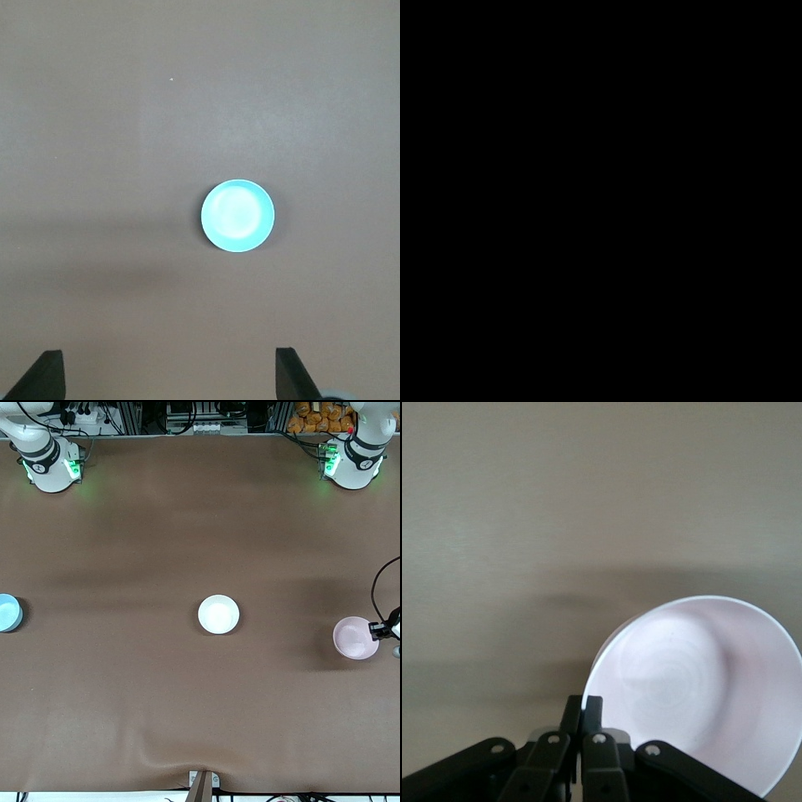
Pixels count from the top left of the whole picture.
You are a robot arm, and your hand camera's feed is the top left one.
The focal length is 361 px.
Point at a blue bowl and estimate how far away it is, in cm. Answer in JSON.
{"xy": [237, 216], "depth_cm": 60.4}
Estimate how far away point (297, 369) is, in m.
0.128
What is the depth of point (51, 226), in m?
0.632
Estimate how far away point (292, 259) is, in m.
0.639
